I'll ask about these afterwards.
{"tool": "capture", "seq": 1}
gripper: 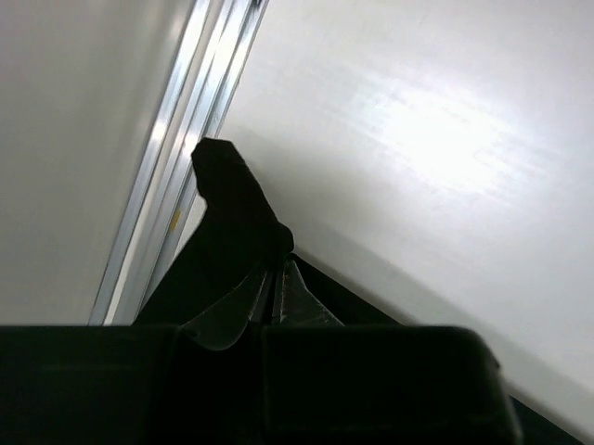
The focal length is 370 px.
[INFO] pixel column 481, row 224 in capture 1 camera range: 8 in.
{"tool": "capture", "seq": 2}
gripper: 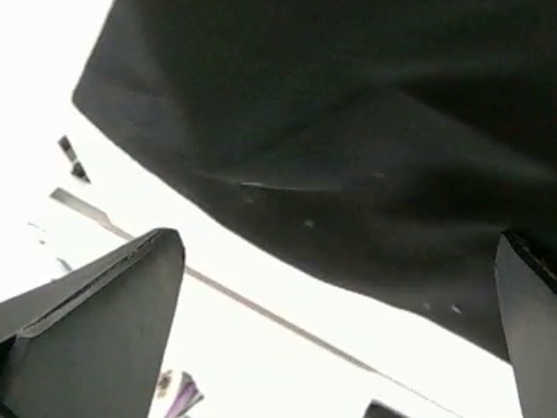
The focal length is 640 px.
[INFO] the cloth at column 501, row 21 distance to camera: 4 in.
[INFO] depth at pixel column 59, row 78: 9 in.
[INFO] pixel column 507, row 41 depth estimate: 4 in.
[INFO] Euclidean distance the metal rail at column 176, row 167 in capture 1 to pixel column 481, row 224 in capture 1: 7 in.
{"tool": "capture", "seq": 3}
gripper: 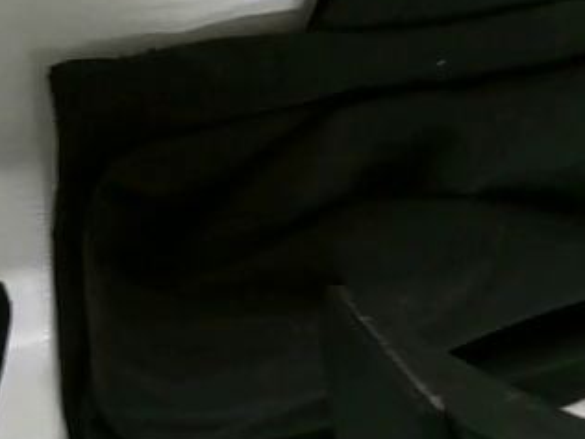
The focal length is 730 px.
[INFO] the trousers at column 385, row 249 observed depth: 7 in.
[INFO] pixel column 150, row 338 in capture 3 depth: 7 in.
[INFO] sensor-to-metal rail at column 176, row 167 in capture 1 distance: 9 in.
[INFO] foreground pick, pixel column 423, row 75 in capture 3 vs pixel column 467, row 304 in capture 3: Pixel column 423, row 75 in capture 3.
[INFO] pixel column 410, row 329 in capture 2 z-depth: 9 in.
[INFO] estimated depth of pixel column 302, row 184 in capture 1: 8 in.
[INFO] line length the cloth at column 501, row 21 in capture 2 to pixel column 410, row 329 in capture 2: 6 in.
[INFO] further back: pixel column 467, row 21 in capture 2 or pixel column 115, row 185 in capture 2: Pixel column 115, row 185 in capture 2.
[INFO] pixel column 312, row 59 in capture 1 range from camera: 8 in.
